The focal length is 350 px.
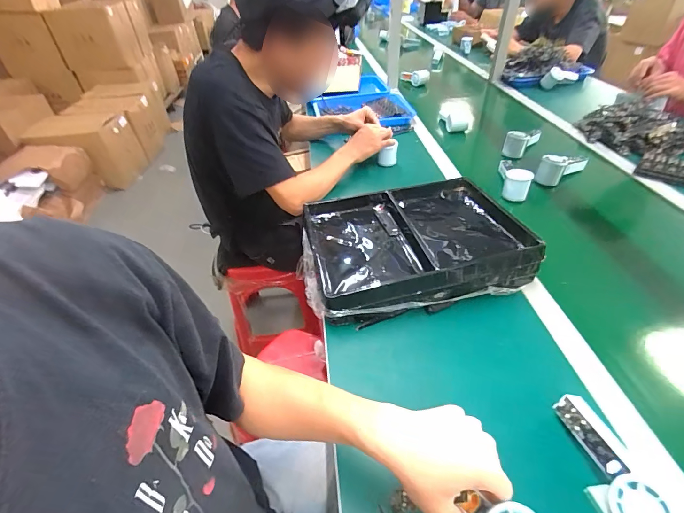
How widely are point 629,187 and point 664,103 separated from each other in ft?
1.765

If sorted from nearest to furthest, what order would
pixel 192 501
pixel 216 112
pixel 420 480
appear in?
pixel 192 501, pixel 420 480, pixel 216 112

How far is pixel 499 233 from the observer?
645mm

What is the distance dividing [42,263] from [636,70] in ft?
5.539

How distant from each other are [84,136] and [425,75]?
2.163m

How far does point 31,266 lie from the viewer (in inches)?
8.20

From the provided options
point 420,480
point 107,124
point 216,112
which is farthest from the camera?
point 107,124

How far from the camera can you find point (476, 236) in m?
0.652

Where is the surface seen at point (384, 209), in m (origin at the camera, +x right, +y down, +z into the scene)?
(0.089, -0.099, 0.740)

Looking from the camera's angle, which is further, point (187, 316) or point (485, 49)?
point (485, 49)

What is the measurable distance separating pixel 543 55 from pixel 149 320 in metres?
1.721

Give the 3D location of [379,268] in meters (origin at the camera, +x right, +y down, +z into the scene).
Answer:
(0.065, 0.022, 0.608)

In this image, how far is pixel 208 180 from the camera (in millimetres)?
877

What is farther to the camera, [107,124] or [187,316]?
[107,124]

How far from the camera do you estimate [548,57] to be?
139.5cm

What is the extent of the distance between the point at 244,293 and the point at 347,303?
27.56 inches

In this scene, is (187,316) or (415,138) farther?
(415,138)

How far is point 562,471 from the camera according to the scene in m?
0.410

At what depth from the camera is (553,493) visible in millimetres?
403

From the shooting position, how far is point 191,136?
0.824m

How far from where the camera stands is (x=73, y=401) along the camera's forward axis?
0.191 m

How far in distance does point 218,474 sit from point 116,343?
6.12 inches

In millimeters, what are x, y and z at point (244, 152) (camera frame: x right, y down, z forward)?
(-208, -220, 742)
